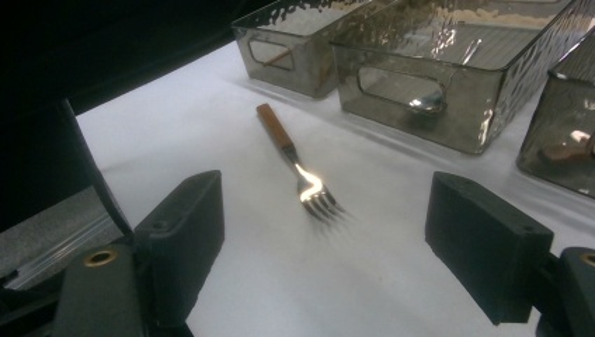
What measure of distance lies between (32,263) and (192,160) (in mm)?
1254

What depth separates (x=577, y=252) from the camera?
2.46 inches

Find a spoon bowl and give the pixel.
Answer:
(425, 103)

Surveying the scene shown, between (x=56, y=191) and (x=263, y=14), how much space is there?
4.356ft

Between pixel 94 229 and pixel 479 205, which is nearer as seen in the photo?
pixel 479 205

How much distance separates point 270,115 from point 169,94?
0.21 meters

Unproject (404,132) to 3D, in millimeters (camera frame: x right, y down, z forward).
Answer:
(101, -34, 287)

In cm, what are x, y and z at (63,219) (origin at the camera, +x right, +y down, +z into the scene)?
(-98.3, 21.6, 127.6)

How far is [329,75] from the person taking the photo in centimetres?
35.3

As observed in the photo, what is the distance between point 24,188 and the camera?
1194 mm

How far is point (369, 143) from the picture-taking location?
11.26 inches

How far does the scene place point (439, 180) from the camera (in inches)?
3.65

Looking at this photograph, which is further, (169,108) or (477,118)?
(169,108)

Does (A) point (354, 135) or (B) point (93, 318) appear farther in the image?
(A) point (354, 135)

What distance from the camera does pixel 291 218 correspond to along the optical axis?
0.24 m

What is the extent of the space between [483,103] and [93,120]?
1.623 feet

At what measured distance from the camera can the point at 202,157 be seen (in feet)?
1.07

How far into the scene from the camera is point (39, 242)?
1210mm
